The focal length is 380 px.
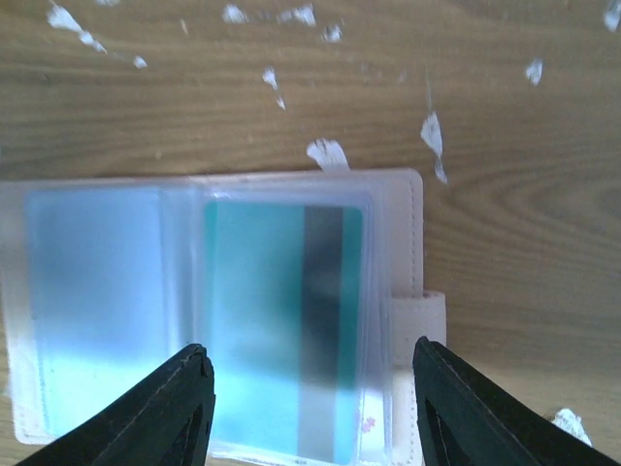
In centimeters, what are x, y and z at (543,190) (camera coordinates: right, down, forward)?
(7.5, -1.4, 12.2)

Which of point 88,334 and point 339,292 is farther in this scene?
point 88,334

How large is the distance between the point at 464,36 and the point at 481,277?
79mm

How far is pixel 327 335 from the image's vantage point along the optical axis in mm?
124

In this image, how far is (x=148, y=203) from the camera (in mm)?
135

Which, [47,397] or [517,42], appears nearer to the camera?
[517,42]

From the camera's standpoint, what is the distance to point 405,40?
0.124 meters

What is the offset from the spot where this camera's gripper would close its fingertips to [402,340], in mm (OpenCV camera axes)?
(29, 1, 27)

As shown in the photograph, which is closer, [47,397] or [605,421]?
[605,421]

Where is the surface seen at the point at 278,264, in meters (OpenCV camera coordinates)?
(-0.011, 0.010, 0.125)

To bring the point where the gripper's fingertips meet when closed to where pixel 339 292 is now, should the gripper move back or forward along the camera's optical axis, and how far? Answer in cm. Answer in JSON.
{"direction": "forward", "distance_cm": 2.7}

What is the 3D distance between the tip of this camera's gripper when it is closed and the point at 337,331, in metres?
0.029

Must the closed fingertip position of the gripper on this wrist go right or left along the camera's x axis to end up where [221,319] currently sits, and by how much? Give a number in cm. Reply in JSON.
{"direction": "left", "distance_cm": 3.2}

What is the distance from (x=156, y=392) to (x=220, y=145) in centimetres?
9.1

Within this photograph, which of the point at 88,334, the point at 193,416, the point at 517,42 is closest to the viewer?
the point at 193,416

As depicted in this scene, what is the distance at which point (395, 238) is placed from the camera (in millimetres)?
124

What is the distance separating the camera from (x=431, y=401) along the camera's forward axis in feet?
0.286

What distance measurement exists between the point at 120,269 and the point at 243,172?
5.7 centimetres

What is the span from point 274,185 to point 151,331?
0.069m

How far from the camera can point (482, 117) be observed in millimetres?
123

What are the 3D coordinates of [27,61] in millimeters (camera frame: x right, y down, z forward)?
(-109, -66, 144)

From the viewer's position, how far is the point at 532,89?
0.120 metres

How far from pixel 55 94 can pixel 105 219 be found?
0.053 meters

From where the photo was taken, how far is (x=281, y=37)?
130 millimetres

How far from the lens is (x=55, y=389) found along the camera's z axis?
5.82 inches

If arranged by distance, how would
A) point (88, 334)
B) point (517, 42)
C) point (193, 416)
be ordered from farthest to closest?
1. point (88, 334)
2. point (517, 42)
3. point (193, 416)

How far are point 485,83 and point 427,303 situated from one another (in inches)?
2.89
